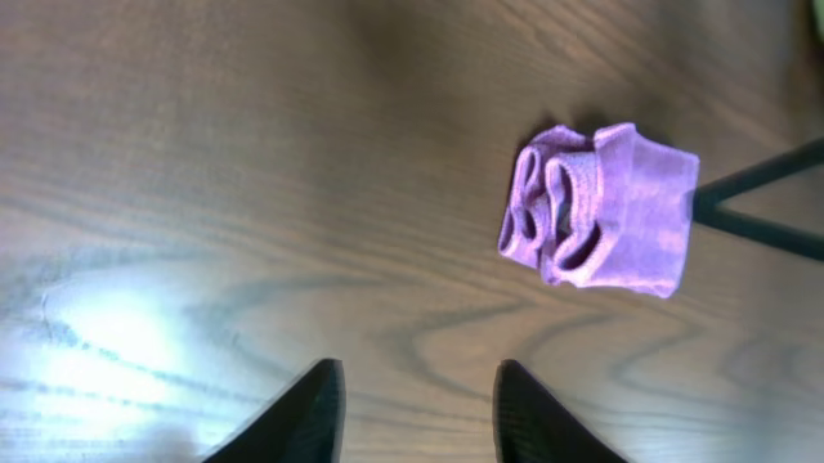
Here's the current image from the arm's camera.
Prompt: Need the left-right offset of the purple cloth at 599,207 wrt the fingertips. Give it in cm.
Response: I'd say 12.4 centimetres to the right.

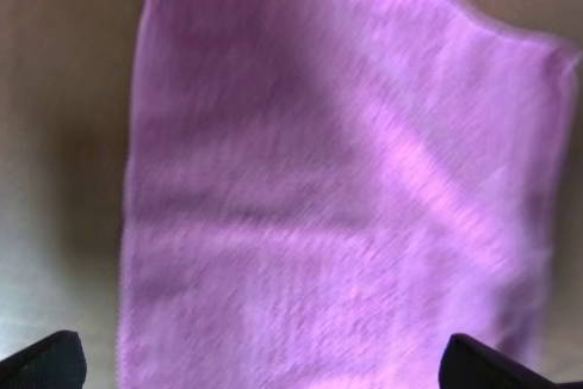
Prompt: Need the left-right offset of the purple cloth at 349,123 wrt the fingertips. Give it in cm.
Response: I'd say 5.0 centimetres to the right.

